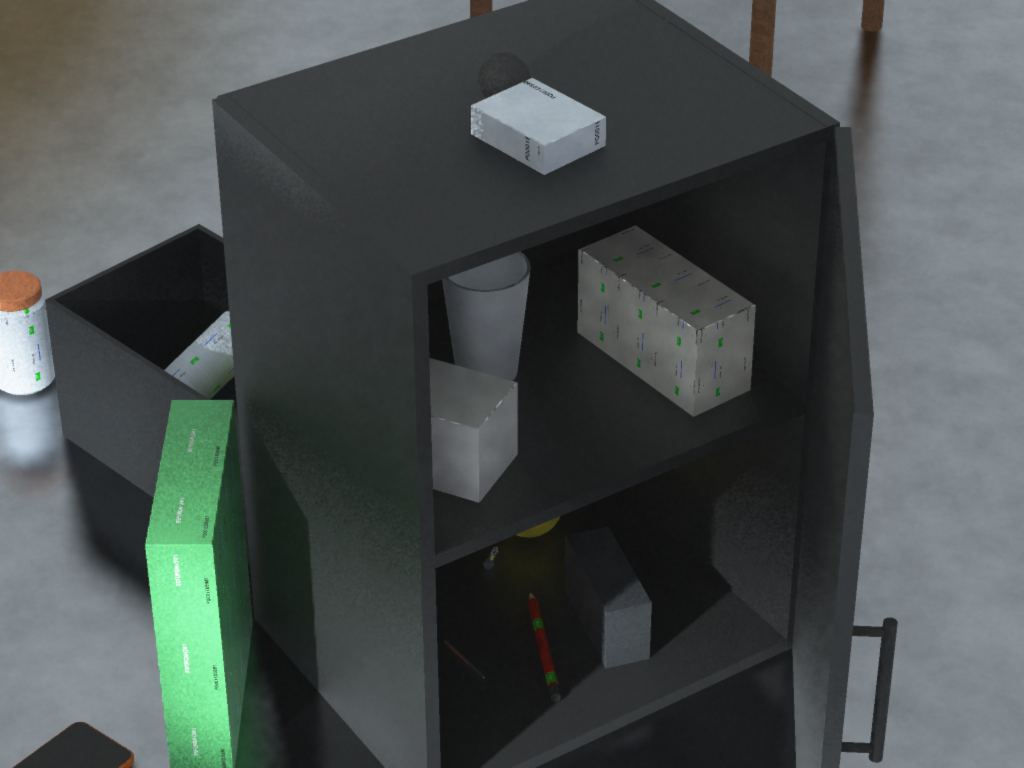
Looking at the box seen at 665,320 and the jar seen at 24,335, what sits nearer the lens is the box.
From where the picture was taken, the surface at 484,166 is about 2.0 m away.
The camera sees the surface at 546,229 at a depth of 2.0 m.
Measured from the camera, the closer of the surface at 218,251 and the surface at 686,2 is the surface at 218,251.
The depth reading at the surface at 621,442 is 2.2 m.
